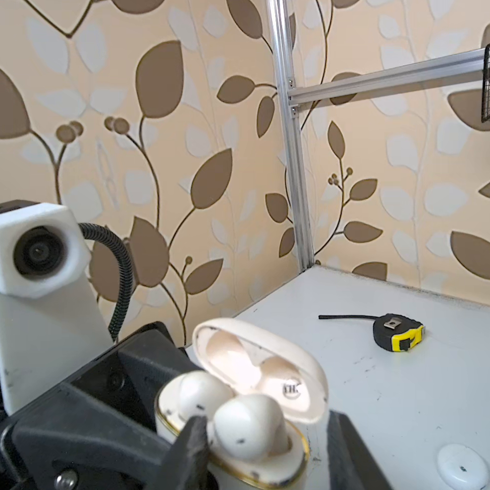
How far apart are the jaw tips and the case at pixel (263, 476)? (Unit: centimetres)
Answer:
1 cm away.
